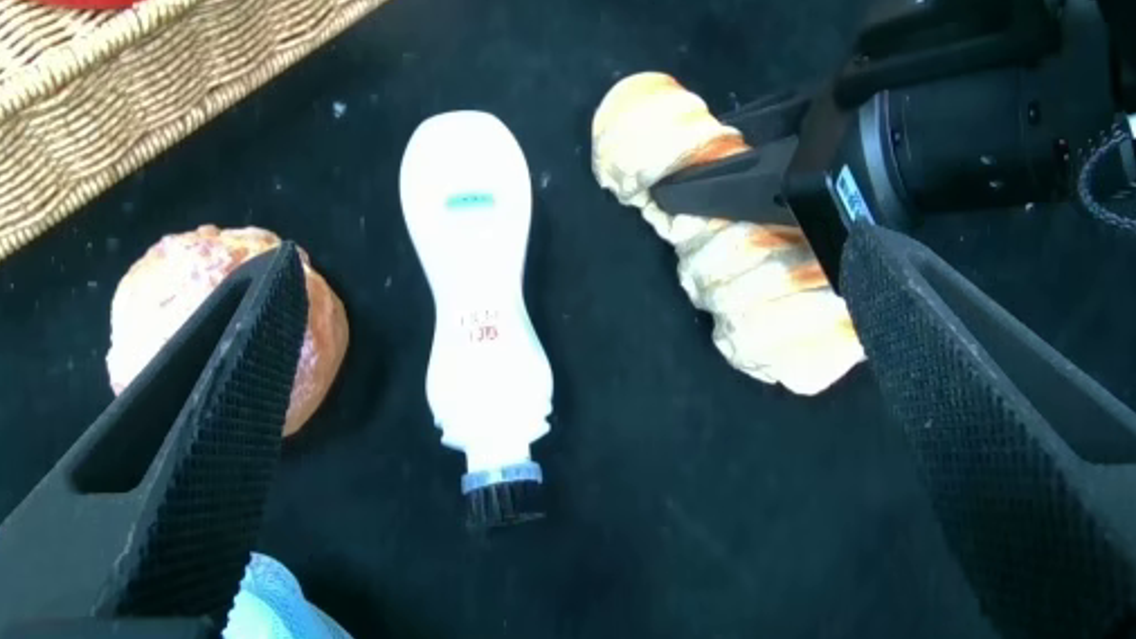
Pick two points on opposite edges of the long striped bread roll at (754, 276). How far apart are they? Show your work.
Real size ≈ 14.1 cm
Opposite edges: (616, 84), (831, 384)
Apparent size = √((831 - 616)² + (384 - 84)²) = 369 px
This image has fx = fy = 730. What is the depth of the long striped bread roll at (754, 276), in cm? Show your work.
Distance = focal length × real size / apparent size = 730 × 14.1 / 369 = 27.9 cm
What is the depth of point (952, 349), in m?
0.091
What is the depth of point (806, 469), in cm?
27.1
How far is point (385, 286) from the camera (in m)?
0.280
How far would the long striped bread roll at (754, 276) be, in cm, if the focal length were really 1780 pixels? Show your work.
Distance = focal length × real size / apparent size = 1780 × 14.1 / 369 = 68.0 cm
